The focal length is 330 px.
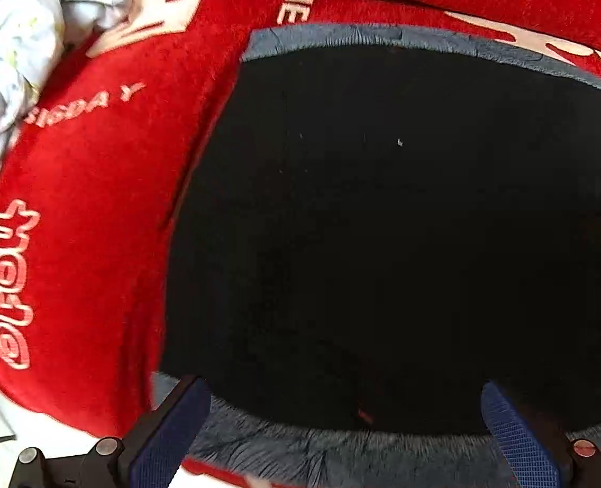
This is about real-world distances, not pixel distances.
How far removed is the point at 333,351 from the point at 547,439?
0.104 metres

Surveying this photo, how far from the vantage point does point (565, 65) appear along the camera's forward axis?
0.232 m

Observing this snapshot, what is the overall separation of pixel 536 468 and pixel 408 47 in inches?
12.11

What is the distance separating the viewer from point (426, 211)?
16.7cm

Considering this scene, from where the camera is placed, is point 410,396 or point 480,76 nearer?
point 410,396

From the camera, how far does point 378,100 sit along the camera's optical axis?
213 millimetres

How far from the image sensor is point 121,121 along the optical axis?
0.236 metres

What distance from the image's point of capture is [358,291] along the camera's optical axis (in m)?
0.152

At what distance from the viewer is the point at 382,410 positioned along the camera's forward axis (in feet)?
0.448

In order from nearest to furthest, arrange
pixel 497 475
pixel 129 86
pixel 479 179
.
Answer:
pixel 497 475 < pixel 479 179 < pixel 129 86

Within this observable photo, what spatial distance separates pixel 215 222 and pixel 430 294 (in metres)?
0.120

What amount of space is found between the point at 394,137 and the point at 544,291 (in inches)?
5.00

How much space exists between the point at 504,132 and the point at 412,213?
0.359ft

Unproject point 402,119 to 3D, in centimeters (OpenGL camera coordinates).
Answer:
(6.5, 8.4, -20.1)

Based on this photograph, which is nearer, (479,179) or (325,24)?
(479,179)

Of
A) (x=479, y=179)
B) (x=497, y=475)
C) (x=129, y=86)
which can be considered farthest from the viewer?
(x=129, y=86)

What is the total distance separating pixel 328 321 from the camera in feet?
0.497

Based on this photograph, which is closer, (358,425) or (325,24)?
(358,425)

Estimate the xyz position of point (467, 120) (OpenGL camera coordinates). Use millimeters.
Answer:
(113, 90, -199)

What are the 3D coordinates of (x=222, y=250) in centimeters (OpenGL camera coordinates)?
(-4.2, -0.3, -17.5)

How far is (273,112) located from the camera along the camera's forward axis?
0.216 m

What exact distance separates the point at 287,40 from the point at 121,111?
0.527 feet

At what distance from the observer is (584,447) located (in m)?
0.047
